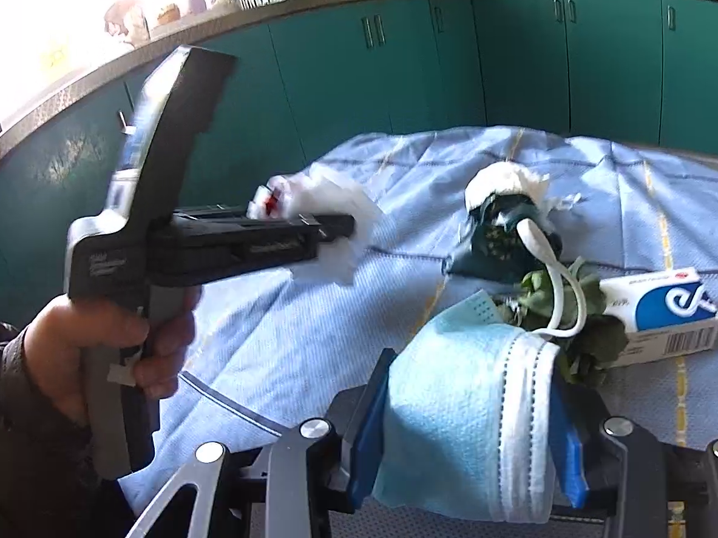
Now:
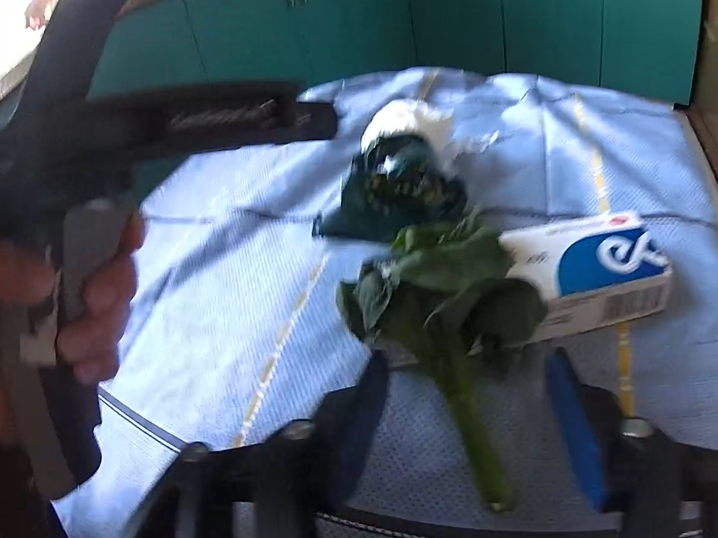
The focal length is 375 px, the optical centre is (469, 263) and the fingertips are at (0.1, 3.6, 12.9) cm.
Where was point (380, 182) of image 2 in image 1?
[498, 233]
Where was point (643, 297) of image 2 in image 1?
[697, 336]
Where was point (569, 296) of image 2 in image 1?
[643, 332]
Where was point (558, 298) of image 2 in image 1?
[635, 333]
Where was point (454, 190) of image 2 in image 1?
[553, 243]
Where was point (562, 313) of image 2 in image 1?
[637, 345]
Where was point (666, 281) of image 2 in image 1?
[716, 324]
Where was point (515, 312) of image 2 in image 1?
[607, 342]
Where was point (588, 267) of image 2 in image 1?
[658, 311]
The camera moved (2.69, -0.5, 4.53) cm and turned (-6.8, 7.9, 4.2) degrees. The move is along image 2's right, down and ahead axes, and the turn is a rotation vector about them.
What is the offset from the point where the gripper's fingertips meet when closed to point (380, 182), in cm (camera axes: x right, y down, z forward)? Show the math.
Same point in image 1: (498, 233)
Lens distortion: small
Without the rotation = (498, 233) rotated by (6.8, -7.9, -4.2) degrees = (442, 187)
Parallax in x = 442 - 380 = 62 px
Pixels from centre = 442 - 469 = -27 px
Depth = (focal length × move right - pixels from centre × move ahead) / parallax = (375 × 2.69 - (-27) × 4.53) / 62 = (1008.75 - (-122.31)) / 62 = 1131.06 / 62 = 18.2 cm
Right of the camera ≈ -4.5 cm
Down from the camera ≈ -4.1 cm
From the fingertips = (right, down, depth) - fingertips = (-4.5, -4.1, 18.2) - (0.1, 3.6, 12.9) = (-4.6, -7.7, 5.3) cm
If I closed now, would that point be between the fingertips? no
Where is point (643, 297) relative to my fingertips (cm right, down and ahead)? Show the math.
Same point in image 1: (697, 336)
Lens distortion: too large to triangulate
Depth by eye ≈ 15.2 cm
Right of the camera ≈ 7.6 cm
Down from the camera ≈ 1.5 cm
From the fingertips = (right, down, depth) - fingertips = (7.6, 1.5, 15.2) - (0.1, 3.6, 12.9) = (7.5, -2.1, 2.3) cm
If I closed now, would that point be between the fingertips? no
